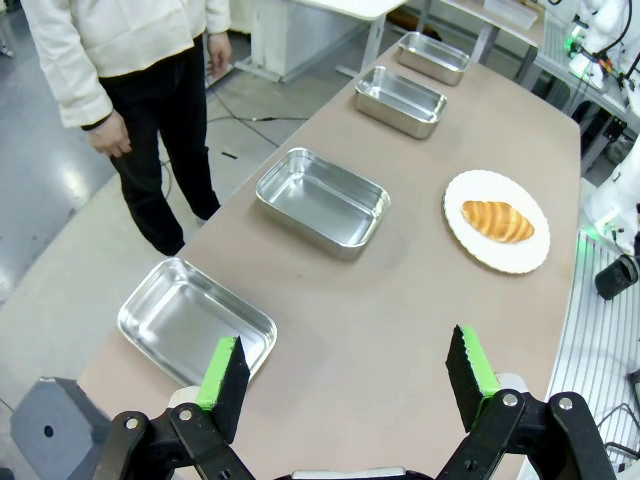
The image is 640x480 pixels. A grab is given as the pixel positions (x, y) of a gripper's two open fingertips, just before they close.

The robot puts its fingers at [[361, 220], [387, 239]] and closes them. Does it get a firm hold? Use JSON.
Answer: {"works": true}

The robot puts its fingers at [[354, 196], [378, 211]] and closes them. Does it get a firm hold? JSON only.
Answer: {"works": false, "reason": "too_narrow"}

